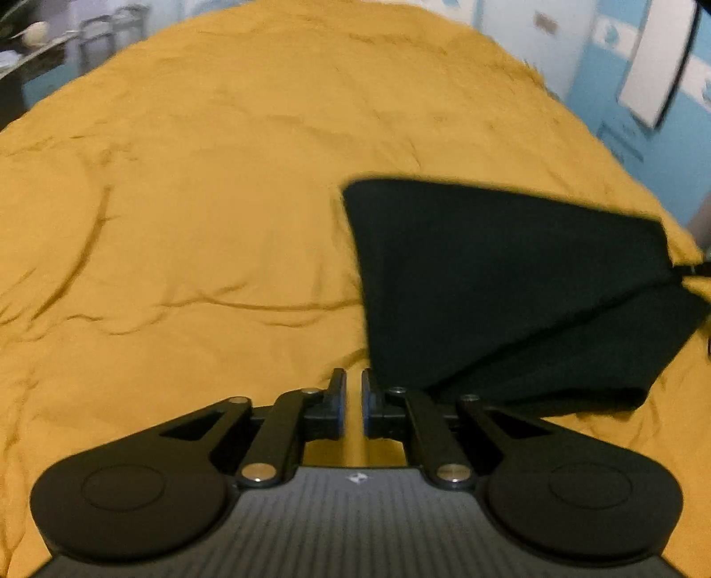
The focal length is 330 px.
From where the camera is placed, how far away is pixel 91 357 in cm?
14.4

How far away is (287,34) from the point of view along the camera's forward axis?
0.809 meters

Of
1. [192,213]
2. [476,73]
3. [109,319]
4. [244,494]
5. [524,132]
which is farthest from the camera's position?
[476,73]

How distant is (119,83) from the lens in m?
0.445

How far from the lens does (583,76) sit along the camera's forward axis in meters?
1.372

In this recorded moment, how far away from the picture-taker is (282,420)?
0.085m

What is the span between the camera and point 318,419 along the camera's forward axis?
0.094 m

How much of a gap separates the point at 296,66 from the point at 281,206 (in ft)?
1.731

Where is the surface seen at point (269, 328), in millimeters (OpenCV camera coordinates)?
(-49, 18, 183)

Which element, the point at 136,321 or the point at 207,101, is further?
the point at 207,101

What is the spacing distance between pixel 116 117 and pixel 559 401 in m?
0.638

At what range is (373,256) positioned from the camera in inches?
8.87

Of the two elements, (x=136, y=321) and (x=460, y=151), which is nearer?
(x=136, y=321)

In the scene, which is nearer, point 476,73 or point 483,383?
point 483,383

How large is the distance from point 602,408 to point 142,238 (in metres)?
0.359

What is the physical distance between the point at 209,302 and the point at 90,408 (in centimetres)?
9.9

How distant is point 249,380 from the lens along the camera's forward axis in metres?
0.156

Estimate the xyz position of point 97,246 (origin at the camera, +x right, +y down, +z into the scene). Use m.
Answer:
(-0.214, -0.042, 0.212)

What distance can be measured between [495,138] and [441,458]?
1.590 feet

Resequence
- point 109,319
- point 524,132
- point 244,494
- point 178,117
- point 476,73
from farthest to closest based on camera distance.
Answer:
point 476,73
point 524,132
point 178,117
point 109,319
point 244,494

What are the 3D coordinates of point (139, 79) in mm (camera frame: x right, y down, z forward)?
(-461, -460, 479)

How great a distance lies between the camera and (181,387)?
0.474ft

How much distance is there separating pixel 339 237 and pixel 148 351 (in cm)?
15.6
